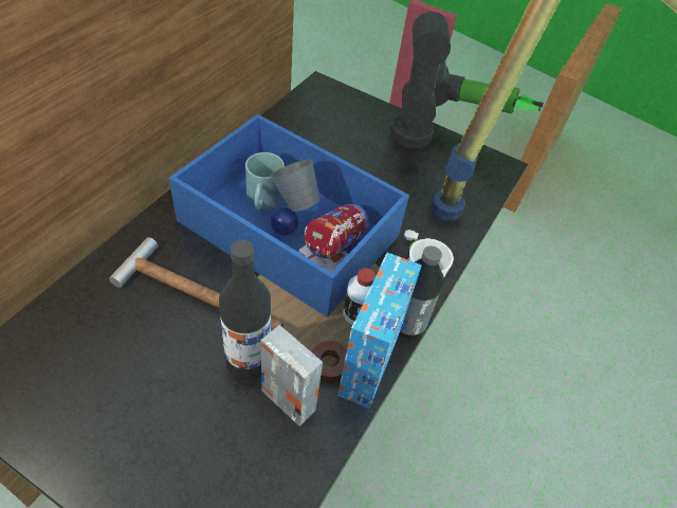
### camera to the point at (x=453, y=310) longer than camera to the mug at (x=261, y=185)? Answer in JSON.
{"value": true}

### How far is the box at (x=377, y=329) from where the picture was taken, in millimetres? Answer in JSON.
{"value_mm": 798}

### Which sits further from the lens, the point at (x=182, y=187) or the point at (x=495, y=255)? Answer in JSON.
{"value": "point at (x=495, y=255)"}

